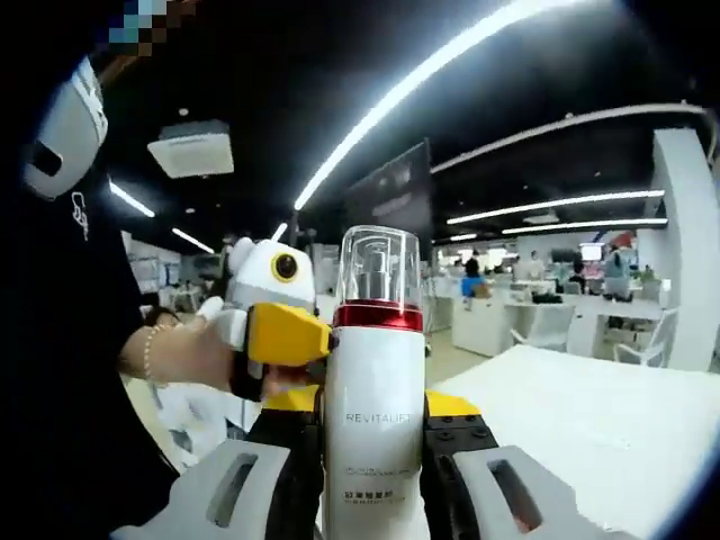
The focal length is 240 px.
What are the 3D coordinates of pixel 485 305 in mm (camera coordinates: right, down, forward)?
(1334, 291, 2648)

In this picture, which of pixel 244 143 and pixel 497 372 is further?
pixel 244 143

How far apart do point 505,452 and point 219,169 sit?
336.5 cm

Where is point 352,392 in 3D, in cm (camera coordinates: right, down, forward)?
(-0.8, 4.2, 8.3)

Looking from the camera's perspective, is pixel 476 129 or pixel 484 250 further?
pixel 484 250

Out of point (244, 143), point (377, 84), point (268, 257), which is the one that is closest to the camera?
point (268, 257)

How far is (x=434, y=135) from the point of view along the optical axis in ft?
8.203

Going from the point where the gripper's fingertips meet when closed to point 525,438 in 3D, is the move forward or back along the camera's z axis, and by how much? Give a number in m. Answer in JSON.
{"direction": "forward", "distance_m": 0.277}

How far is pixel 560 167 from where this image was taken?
2.499 metres

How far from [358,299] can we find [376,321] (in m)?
0.011

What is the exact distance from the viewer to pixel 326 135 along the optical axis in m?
2.439

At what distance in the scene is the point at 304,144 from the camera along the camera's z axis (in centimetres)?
256.3

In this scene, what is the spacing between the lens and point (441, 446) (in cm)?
6.3

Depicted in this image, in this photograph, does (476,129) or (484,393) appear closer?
(484,393)

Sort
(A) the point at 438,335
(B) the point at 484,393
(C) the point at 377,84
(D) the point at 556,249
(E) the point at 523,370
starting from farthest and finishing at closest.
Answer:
(D) the point at 556,249, (A) the point at 438,335, (C) the point at 377,84, (E) the point at 523,370, (B) the point at 484,393

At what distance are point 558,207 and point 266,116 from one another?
5.844 meters

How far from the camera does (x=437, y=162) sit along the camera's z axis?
3200 millimetres

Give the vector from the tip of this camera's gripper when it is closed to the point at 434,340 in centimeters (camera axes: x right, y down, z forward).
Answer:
(94.6, 88.9, 351.5)

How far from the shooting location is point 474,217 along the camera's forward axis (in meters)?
5.411

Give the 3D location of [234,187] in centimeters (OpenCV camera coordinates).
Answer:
(-241.8, -162.2, 334.1)

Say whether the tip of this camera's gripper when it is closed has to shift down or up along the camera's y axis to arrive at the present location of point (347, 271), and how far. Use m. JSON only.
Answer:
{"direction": "up", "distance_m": 0.059}

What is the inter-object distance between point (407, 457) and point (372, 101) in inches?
103.09

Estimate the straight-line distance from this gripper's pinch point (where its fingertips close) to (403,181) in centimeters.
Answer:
64.3

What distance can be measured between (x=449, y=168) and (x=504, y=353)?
3109 millimetres

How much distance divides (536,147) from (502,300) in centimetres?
211.6

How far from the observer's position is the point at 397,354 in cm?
8.9

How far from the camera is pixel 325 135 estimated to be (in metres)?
2.439
